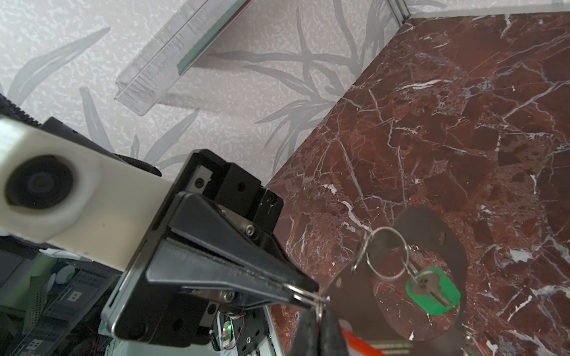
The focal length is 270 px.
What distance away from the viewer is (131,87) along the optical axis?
55.9cm

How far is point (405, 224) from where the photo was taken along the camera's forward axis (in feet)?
1.352

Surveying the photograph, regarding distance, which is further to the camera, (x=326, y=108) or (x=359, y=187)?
(x=326, y=108)

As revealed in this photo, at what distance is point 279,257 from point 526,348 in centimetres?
28.7

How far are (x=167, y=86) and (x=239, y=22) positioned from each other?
23.6 cm

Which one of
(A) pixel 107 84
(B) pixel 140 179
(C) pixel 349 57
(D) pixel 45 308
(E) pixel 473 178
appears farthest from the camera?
(D) pixel 45 308

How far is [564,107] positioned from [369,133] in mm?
320

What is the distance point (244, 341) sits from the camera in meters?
0.522

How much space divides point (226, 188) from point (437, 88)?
0.503 m

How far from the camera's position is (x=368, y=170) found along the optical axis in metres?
0.529

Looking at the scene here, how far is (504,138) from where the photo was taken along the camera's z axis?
0.366m

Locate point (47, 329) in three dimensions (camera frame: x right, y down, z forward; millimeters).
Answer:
(-1603, 963, 2098)

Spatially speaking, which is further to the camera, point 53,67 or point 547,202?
point 53,67

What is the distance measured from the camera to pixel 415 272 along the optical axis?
35.5 centimetres

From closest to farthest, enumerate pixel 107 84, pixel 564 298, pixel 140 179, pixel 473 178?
1. pixel 140 179
2. pixel 564 298
3. pixel 473 178
4. pixel 107 84

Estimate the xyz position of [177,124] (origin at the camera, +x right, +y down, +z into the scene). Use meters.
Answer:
(-0.268, -0.128, 0.724)

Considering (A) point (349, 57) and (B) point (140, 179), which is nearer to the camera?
(B) point (140, 179)

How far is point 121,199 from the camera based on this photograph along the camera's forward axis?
0.149 metres

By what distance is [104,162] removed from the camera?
13.7 cm

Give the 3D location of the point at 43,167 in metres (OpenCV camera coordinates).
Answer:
(-0.088, -0.004, 0.111)

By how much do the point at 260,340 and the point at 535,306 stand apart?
0.411 metres

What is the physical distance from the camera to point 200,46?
0.559 m

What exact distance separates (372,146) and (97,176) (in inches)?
19.86
